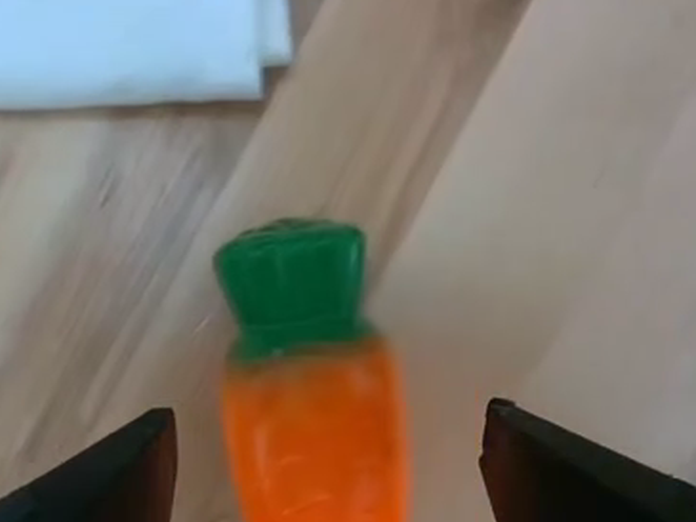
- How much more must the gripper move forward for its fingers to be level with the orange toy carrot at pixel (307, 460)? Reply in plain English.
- Roughly 0.014m.
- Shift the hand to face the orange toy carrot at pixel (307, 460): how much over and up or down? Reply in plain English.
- Shift 0.002m to the left and 0.015m down.
